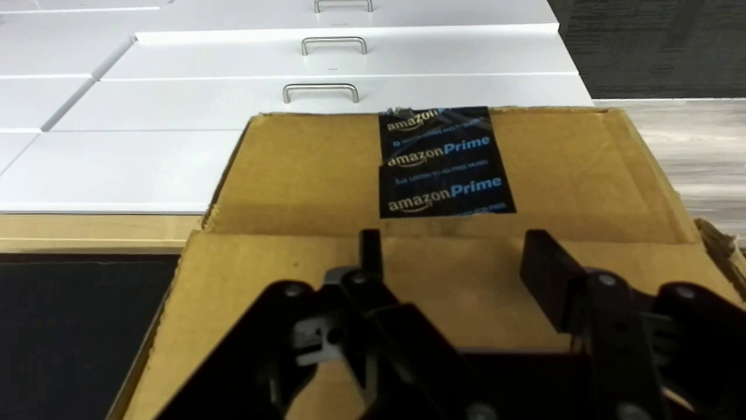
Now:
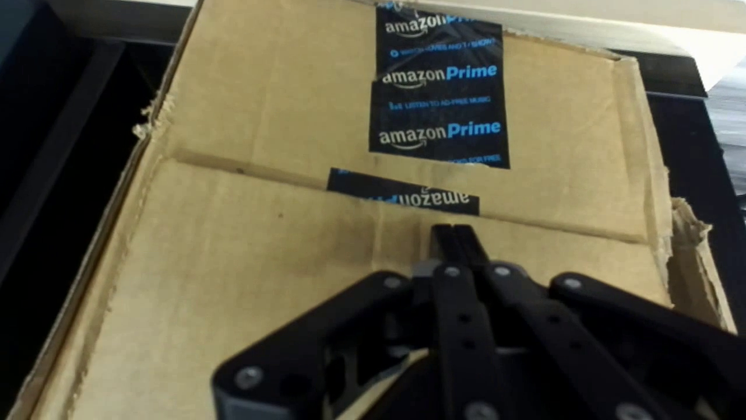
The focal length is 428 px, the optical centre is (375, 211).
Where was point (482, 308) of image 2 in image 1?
on the gripper
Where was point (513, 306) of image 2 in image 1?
on the gripper
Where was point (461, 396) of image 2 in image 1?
on the gripper
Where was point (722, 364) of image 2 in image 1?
on the gripper
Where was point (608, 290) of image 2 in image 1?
on the gripper
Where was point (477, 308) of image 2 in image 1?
on the gripper
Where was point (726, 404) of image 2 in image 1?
on the gripper
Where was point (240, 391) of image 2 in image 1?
on the gripper
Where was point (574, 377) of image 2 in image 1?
on the gripper
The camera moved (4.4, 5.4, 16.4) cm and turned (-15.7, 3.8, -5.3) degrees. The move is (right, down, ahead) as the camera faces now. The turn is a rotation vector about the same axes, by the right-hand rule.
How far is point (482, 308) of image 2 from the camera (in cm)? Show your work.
In image 1: it moves with the camera, so can't triangulate
Depth ~ 10.3 cm
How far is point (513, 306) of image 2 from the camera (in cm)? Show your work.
In image 1: it moves with the camera, so can't triangulate
Depth ~ 10.6 cm
